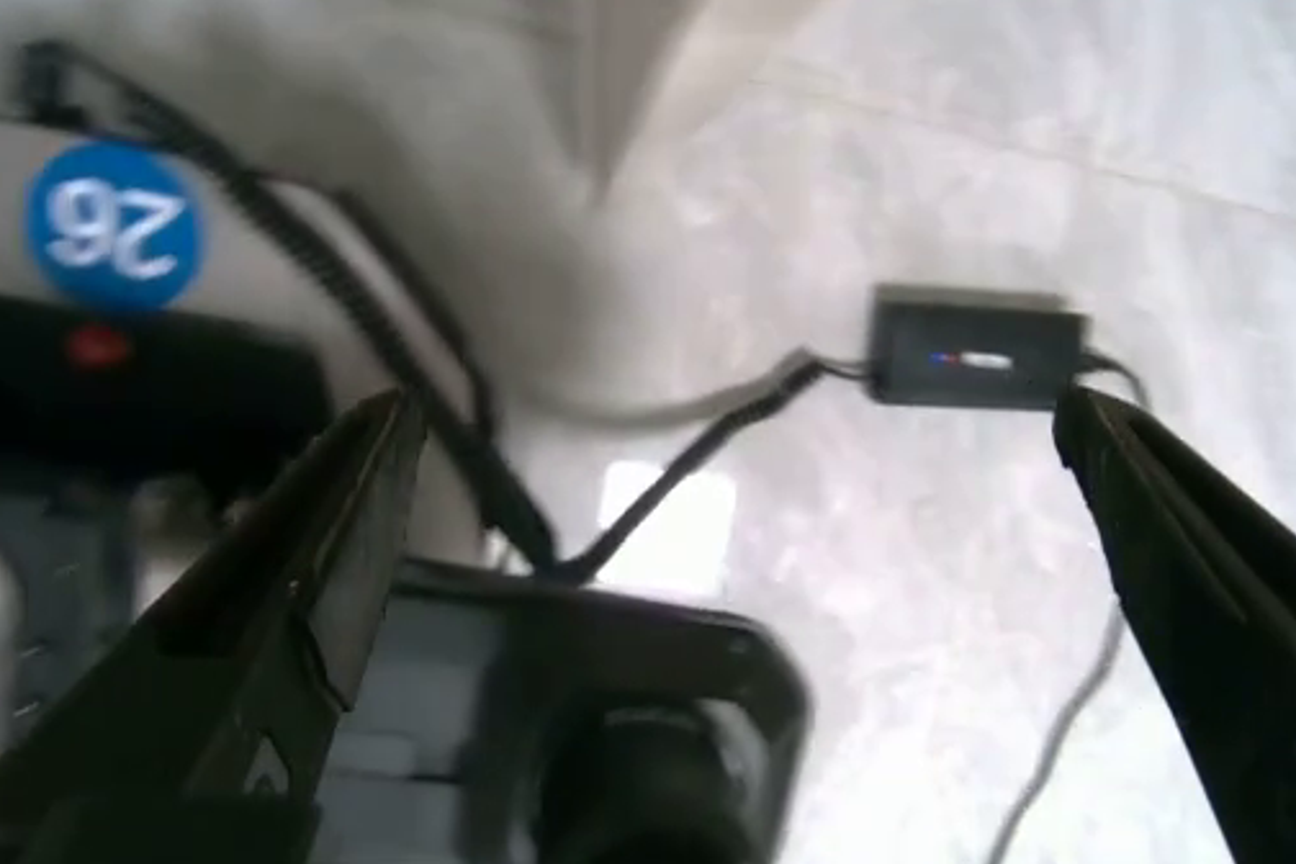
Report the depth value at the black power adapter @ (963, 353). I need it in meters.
0.794 m or so.
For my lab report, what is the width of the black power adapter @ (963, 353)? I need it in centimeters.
9.8 cm, roughly.
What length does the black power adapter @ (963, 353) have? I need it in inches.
About 8.4 in.
